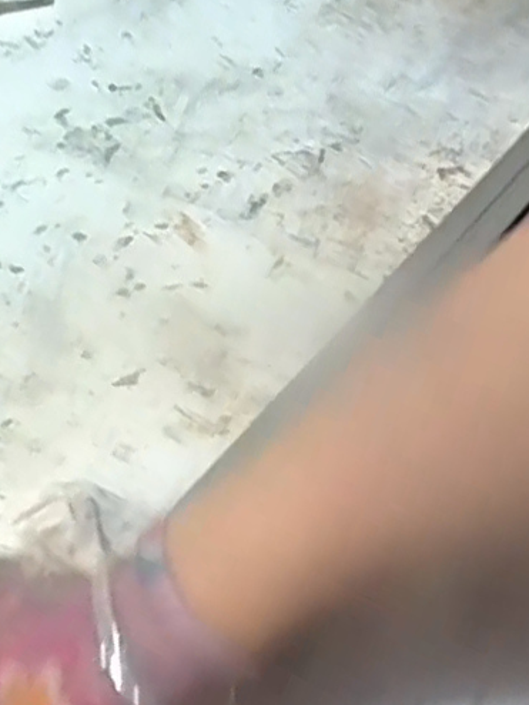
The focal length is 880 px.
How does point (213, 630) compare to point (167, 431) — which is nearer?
point (213, 630)

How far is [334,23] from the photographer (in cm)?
71.9

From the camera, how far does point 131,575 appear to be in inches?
10.57

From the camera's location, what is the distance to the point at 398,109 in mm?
645

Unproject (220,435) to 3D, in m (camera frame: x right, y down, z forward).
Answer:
(-0.023, 0.044, 0.470)

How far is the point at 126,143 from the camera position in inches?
24.87

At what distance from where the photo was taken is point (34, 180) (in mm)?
613

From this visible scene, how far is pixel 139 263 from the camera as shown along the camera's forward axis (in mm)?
554

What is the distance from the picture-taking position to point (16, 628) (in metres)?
0.272

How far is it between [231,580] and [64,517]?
12.3 centimetres

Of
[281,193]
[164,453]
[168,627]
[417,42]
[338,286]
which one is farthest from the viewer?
[417,42]

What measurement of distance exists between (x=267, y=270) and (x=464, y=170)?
159 mm

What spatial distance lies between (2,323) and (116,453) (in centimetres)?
12.5

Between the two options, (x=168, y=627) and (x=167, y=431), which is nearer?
(x=168, y=627)

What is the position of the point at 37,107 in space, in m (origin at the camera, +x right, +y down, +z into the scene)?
(-0.172, -0.186, 0.670)

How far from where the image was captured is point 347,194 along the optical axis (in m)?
0.579

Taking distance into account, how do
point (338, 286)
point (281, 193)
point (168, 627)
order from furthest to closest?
point (281, 193) → point (338, 286) → point (168, 627)

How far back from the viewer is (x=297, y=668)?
314 millimetres

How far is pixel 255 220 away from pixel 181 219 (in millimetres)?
48

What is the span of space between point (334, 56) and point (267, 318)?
27.7 cm

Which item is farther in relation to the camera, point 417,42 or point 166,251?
point 417,42

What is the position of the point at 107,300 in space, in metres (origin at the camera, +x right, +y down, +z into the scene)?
(-0.095, -0.032, 0.537)

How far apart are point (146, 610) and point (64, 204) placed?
39.1 centimetres
